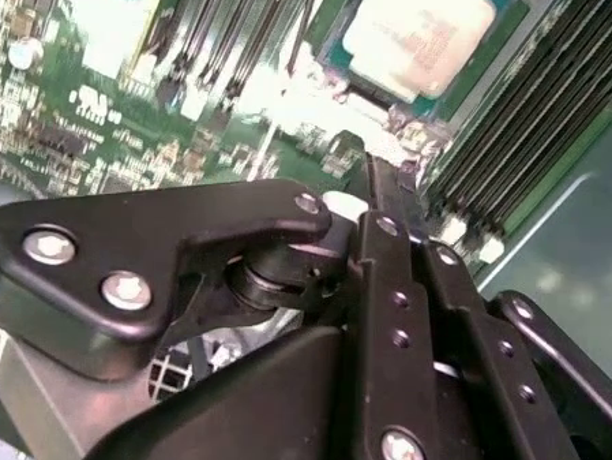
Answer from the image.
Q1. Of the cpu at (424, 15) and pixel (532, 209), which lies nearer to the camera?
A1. The cpu at (424, 15)

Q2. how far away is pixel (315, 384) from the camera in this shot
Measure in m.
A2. 0.076 meters

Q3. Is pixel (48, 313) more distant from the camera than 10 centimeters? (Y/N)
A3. N

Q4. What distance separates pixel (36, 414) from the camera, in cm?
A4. 6.8 centimeters

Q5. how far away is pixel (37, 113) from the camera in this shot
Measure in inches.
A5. 8.6 inches

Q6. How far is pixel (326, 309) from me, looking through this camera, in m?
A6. 0.112 meters

